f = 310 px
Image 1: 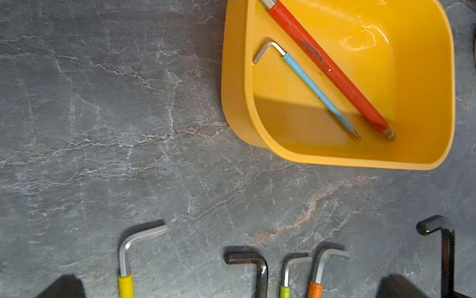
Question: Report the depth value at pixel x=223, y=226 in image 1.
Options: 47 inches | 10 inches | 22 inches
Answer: 10 inches

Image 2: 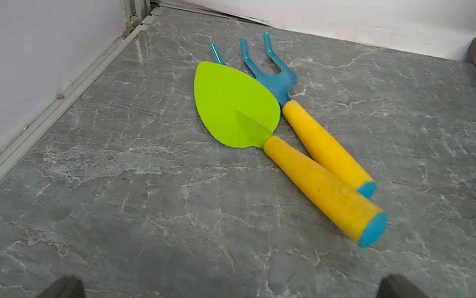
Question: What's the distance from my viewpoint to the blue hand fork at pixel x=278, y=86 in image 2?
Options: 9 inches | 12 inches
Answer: 12 inches

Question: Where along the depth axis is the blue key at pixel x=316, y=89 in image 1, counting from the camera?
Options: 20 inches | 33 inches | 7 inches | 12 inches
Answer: 12 inches

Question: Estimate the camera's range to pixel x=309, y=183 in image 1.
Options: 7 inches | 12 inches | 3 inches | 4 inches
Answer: 12 inches

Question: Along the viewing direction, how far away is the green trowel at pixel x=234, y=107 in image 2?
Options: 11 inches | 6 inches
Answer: 11 inches

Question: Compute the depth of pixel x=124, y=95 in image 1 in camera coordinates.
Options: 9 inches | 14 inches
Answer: 9 inches

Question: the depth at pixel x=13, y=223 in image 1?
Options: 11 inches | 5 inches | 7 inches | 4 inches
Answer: 7 inches

